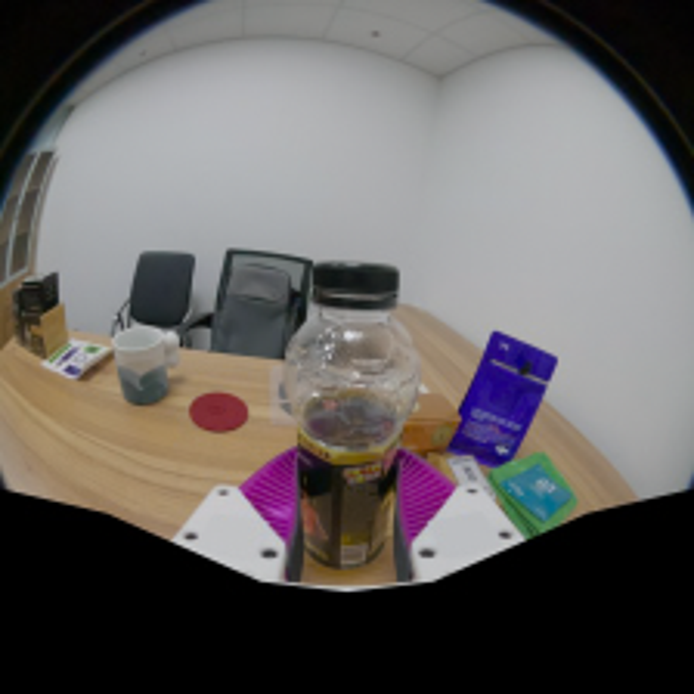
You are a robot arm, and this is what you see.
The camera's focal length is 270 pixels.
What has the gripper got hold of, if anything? It is holding a clear plastic bottle with a black cap and dark liquid inside.
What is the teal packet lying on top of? A green packet
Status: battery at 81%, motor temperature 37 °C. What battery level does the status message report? The battery level is 81%.
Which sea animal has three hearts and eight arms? An octopus
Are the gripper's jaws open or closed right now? Closed around an object
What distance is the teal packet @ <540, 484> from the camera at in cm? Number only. 27.2
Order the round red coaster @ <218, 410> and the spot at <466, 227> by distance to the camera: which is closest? round red coaster @ <218, 410>
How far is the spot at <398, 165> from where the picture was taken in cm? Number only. 140.0
